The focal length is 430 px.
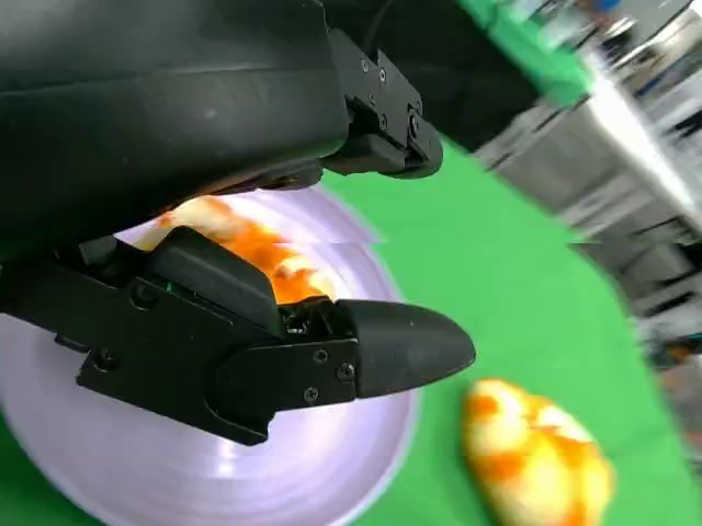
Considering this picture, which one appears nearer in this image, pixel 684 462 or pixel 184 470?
pixel 184 470

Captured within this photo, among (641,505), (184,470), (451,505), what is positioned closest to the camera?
(184,470)

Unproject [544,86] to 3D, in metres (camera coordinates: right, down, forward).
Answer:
(0.372, -0.356, 0.849)

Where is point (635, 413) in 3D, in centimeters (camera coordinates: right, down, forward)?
(26.2, 14.1, 40.2)

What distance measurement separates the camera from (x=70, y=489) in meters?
0.125

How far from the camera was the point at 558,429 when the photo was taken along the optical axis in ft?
0.831

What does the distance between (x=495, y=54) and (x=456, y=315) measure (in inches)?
27.12

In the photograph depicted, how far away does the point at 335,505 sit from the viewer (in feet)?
0.560

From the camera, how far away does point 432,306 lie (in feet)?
1.023

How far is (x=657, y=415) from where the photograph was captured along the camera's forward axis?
1.401 feet

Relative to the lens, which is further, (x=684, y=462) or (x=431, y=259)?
(x=684, y=462)

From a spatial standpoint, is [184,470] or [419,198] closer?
[184,470]

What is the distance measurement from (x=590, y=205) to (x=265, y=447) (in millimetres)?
1210

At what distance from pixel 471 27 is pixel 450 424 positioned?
0.764 m

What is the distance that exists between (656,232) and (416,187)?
11.394 feet

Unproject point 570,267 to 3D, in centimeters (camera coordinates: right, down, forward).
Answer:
(25.4, 0.4, 51.1)

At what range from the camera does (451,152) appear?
49.5 cm

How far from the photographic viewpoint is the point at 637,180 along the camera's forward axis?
107.8 centimetres

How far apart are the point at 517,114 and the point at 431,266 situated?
714 mm

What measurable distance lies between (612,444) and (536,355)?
94 millimetres

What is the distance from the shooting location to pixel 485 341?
1.072 feet

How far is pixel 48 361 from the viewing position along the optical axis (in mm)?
149

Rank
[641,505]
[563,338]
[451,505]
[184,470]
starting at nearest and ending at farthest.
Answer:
[184,470] → [451,505] → [641,505] → [563,338]
